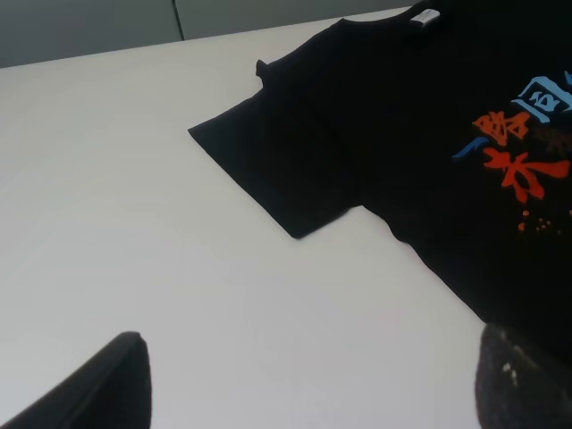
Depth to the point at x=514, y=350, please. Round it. about 0.09 m
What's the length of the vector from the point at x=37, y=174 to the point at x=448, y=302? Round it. about 0.40 m
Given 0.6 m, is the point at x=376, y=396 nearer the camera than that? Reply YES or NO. YES
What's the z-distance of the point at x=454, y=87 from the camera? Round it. about 0.57 m
